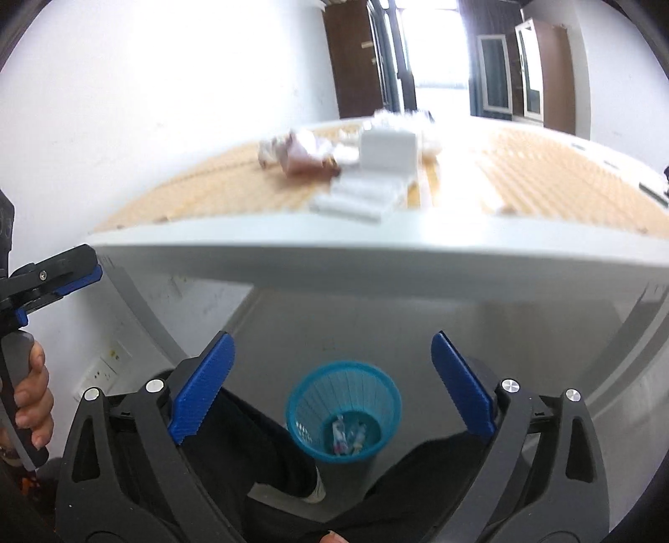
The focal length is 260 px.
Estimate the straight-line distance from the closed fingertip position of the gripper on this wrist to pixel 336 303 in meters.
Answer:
1.071

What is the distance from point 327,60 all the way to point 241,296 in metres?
2.273

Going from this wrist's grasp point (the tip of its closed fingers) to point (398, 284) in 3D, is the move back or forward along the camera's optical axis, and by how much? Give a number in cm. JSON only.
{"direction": "forward", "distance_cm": 4.6}

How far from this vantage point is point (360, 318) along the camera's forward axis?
1.088m

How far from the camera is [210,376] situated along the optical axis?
0.274 feet

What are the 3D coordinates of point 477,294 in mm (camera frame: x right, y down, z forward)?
(104, 21, 162)

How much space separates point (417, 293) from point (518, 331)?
3.295ft

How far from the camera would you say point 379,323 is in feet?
3.424

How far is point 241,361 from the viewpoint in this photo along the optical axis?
97.1 cm

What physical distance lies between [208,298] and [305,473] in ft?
2.508

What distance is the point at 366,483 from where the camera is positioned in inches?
21.03

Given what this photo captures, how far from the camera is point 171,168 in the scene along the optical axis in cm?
71.5

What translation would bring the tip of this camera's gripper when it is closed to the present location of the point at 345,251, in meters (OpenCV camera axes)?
(0.008, -0.046, 0.040)

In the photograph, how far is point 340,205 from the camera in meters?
0.204

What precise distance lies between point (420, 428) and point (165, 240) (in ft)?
2.676

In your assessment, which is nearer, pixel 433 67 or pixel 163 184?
pixel 163 184

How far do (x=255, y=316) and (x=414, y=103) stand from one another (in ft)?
11.027

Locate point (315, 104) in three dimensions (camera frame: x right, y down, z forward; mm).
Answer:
(-139, -1291, 1772)

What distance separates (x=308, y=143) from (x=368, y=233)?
0.173m

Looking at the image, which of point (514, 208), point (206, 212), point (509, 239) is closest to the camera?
point (509, 239)

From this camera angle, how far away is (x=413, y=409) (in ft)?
2.335

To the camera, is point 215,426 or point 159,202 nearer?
point 215,426

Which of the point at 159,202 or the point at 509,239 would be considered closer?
the point at 509,239

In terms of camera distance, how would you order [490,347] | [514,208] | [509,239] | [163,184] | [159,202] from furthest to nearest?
[490,347] > [163,184] > [159,202] > [514,208] > [509,239]

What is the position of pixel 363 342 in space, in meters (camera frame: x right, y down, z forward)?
(0.121, 0.305, 0.979)

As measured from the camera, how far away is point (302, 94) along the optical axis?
1.548m

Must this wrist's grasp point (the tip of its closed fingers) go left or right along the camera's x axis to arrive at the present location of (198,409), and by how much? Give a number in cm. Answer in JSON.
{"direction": "left", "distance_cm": 4.9}
